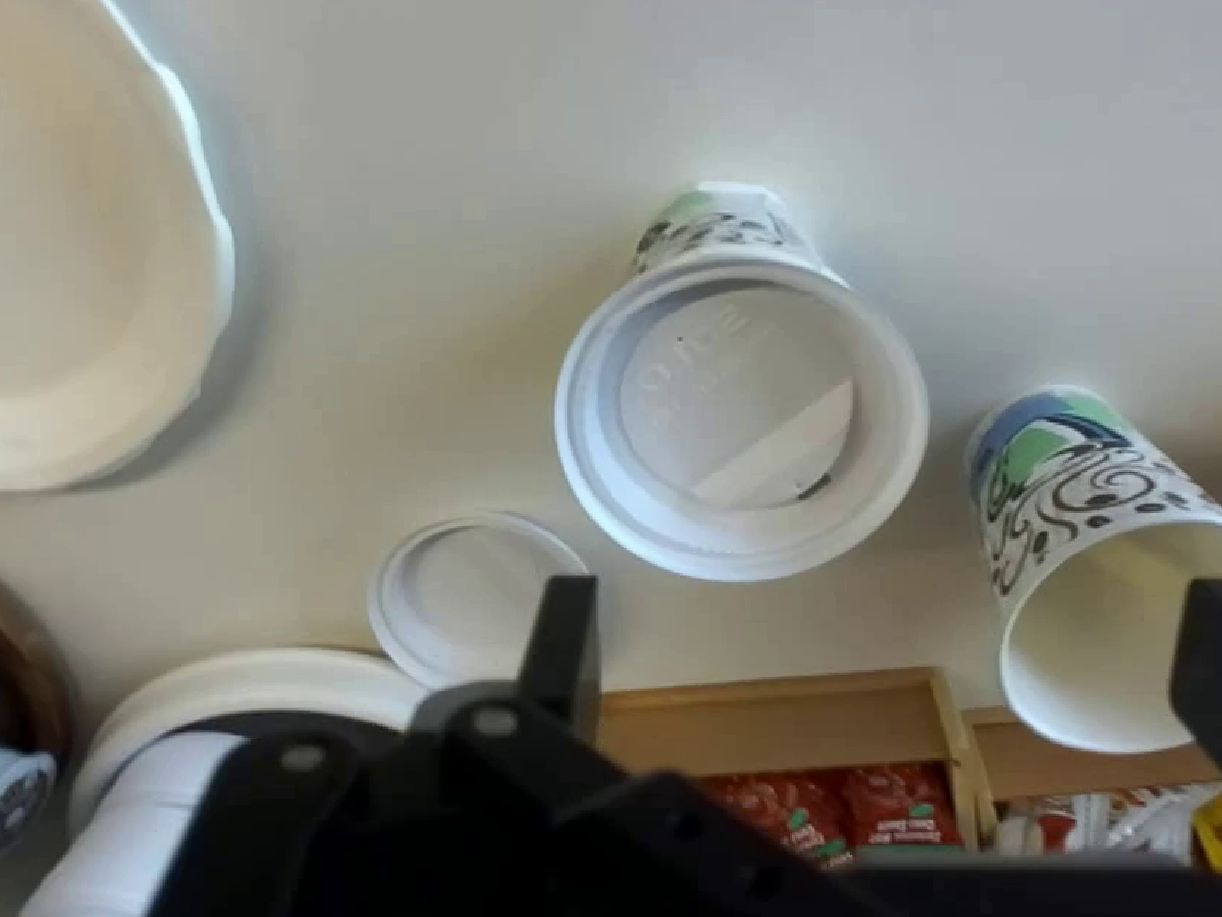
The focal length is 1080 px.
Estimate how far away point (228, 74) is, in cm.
34.1
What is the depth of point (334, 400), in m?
0.400
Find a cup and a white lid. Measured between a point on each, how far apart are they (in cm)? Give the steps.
Cup: pixel (1102, 525), depth ≈ 30.3 cm
White lid: pixel (456, 591), depth ≈ 44.1 cm
Gap across the image ≈ 21.3 cm
Depth gap = 44.1 - 30.3 = 13.8 cm
Straight-line distance = sqrt(gap across the image^2 + depth gap^2) = sqrt(21.3^2 + 13.8^2) = 25.4 cm
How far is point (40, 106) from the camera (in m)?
0.344
